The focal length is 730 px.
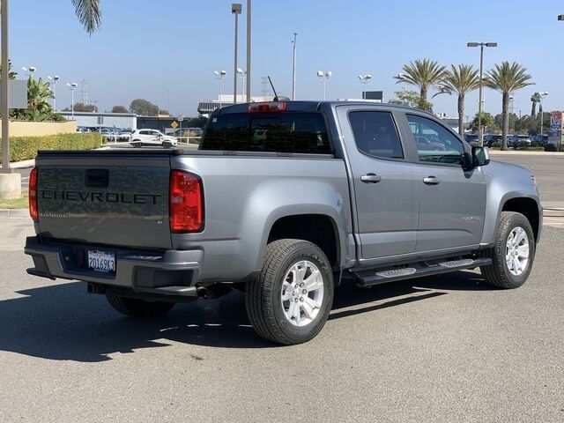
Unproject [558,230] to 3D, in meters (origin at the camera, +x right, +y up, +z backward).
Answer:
(4.95, -0.34, -13.16)

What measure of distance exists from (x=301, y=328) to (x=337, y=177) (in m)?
1.30

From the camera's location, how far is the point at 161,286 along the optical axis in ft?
17.2

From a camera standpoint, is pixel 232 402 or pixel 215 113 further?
pixel 215 113

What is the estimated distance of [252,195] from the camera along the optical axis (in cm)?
552

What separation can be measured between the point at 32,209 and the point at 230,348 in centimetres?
205

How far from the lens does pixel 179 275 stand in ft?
17.1

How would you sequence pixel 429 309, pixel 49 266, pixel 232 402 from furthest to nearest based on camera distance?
pixel 429 309 > pixel 49 266 > pixel 232 402

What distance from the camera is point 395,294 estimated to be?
317 inches

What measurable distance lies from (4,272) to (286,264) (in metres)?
4.74

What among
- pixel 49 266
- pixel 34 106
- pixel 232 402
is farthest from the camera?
pixel 34 106

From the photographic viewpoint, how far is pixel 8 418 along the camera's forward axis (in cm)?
439

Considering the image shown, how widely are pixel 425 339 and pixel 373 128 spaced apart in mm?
2000

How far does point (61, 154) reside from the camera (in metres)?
5.86

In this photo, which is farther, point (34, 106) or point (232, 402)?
point (34, 106)

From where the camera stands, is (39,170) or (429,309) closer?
(39,170)

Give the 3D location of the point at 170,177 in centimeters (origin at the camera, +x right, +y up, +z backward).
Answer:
(-79, 24, -517)

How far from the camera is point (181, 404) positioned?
4.64 metres

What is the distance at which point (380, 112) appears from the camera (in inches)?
275

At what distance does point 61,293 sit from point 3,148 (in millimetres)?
9897

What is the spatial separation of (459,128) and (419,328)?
203 ft

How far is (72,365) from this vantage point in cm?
546

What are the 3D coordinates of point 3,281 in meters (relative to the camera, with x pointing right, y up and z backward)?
(-3.22, -0.81, -8.48)
